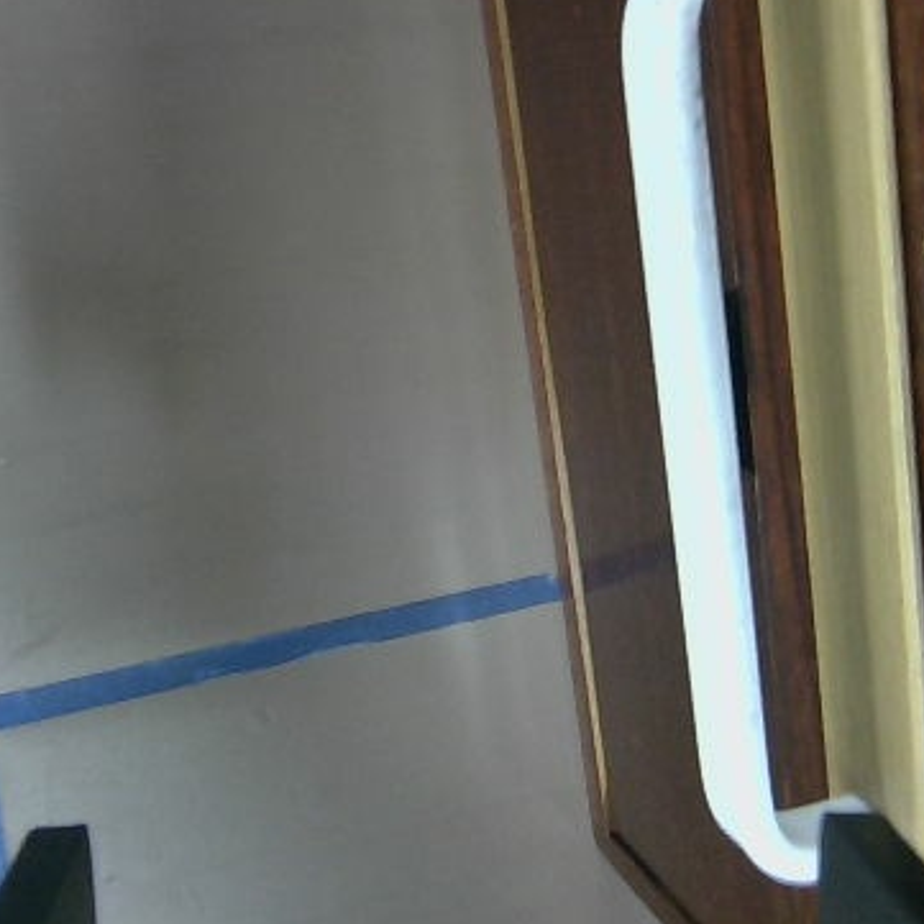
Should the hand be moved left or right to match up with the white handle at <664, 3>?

right

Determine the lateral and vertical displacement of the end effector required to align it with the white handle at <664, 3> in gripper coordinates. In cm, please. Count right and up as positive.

(3.5, 11.8)

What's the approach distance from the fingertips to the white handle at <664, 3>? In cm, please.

3.7

